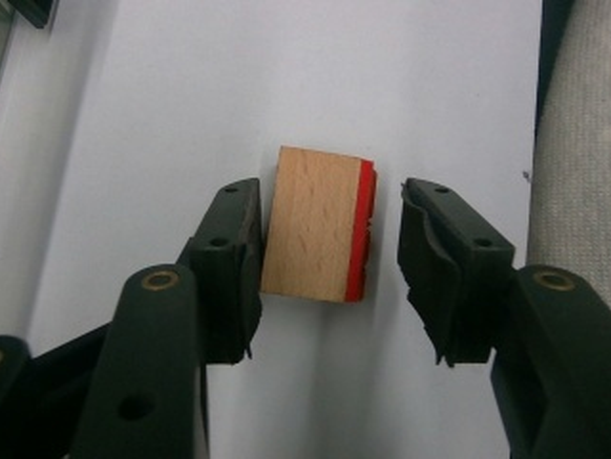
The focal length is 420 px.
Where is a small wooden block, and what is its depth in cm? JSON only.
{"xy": [319, 230], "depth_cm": 10.0}
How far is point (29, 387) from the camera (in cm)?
5.4
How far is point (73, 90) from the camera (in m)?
0.113
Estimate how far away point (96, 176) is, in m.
0.111
